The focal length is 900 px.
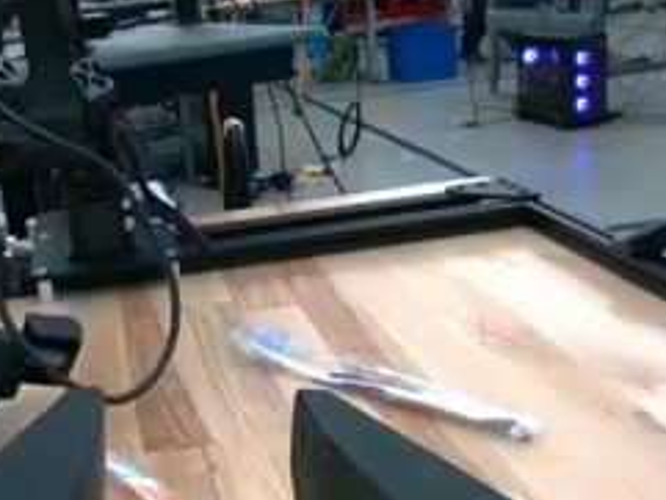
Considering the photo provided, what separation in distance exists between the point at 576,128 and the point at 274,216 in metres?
4.34

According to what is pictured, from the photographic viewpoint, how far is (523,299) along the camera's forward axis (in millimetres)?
673

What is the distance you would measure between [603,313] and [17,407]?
388 millimetres

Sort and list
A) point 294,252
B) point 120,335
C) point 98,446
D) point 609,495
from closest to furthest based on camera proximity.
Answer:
point 98,446
point 609,495
point 120,335
point 294,252

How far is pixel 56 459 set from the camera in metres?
0.08

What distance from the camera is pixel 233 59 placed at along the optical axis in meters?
1.24

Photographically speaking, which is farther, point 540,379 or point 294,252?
point 294,252

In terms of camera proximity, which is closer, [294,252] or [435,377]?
[435,377]

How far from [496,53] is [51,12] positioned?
5.01 m

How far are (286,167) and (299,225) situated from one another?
12.154 feet

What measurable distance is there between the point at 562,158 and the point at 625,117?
872 millimetres

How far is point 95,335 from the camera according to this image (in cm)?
63.6

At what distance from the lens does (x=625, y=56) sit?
5.58 meters

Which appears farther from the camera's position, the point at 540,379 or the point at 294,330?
the point at 294,330

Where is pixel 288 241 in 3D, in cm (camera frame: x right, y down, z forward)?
(-4.1, -0.7, 78.6)

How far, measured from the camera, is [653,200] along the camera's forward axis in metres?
3.73

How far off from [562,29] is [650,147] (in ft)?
2.96

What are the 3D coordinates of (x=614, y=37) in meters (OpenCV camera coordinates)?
(1.566, -1.229, 5.753)

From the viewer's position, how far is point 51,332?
0.50m

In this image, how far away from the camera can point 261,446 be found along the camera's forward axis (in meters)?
0.49

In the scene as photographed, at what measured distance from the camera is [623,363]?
573 millimetres

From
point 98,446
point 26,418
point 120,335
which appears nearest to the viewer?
point 98,446

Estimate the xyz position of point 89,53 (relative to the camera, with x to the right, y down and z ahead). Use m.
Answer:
(-0.195, -0.159, 0.706)
